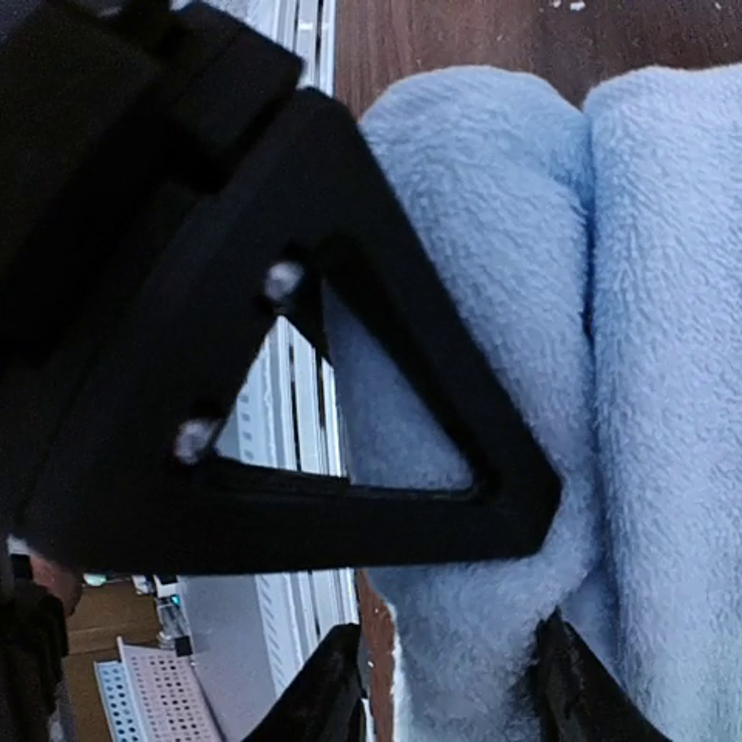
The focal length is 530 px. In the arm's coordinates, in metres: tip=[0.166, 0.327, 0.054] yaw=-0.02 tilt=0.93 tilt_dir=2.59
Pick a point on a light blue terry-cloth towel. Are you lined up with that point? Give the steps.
Light blue terry-cloth towel: at (684, 266)
Where the gripper would land if lowered straight down: (450, 648)
Error right in the picture ≈ 0.037 m
Error up in the picture ≈ 0.070 m
Picture right, in the arm's axes = (cos(yaw), sin(yaw)) = (cos(-0.02), sin(-0.02)) = (1.000, -0.020)
Picture up, in the arm's axes = (-sin(yaw), cos(yaw)) = (0.020, 1.000)
Move = error right · picture right + error up · picture up = 0.037 · (1.000, -0.020) + 0.070 · (0.020, 1.000) = (0.038, 0.069) m
Goal = tip + move = (0.166, 0.327) + (0.038, 0.069) = (0.204, 0.396) m
Length of the move = √(0.038² + 0.069²) = 0.079 m
Lined up (within 0.02 m)? 0.079 ≥ 0.02, so no
